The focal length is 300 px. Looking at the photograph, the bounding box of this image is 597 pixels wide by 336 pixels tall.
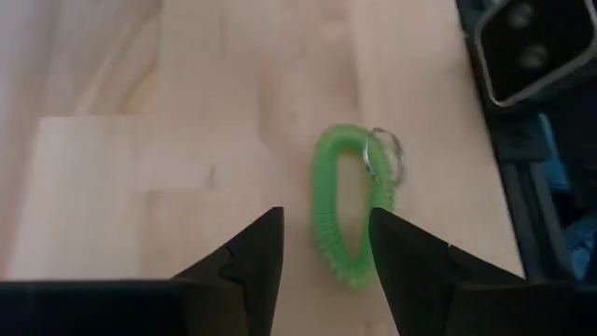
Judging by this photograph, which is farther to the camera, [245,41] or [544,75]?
[245,41]

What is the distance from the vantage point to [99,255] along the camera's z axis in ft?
0.368

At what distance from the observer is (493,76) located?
12.7 cm

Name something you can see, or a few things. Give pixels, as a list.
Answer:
- green coil keyring (347, 210)

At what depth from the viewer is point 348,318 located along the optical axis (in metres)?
0.111

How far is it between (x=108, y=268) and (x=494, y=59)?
0.576ft

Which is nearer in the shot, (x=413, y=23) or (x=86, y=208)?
(x=86, y=208)

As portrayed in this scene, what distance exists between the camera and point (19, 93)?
0.129m

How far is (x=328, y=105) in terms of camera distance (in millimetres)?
136

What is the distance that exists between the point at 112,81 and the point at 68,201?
0.054 m

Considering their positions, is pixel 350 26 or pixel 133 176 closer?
pixel 133 176

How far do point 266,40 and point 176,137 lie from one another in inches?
2.45

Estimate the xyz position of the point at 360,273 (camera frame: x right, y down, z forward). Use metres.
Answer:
(0.022, 0.037, 0.110)

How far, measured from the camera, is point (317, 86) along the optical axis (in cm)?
13.8

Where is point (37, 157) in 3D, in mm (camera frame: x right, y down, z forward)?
(-107, -5, 121)

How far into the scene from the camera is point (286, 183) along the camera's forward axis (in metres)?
0.124

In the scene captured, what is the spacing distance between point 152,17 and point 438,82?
141mm

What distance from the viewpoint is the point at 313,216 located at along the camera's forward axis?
0.387ft
